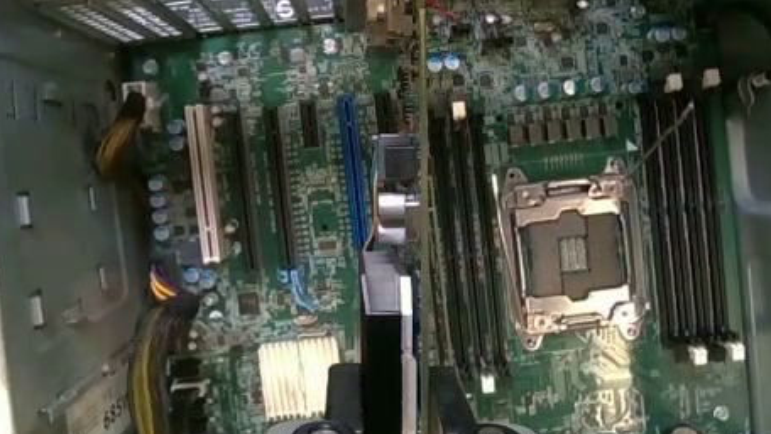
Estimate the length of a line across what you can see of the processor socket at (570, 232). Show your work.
Real span ≈ 8.2 cm
Edge pixels: (566, 181), (580, 329)
Apparent span = sqrt((580 - 566)^2 + (329 - 181)^2) = 149 px
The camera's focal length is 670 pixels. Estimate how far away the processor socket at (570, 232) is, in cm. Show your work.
Depth = focal length * real span / apparent span = 670 * 8.2 / 149 = 36.9 cm
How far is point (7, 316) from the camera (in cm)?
23.4
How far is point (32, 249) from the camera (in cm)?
25.6
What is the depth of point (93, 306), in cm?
30.5
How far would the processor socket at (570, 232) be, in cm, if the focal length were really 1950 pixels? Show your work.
Depth = focal length * real span / apparent span = 1950 * 8.2 / 149 = 107.3 cm
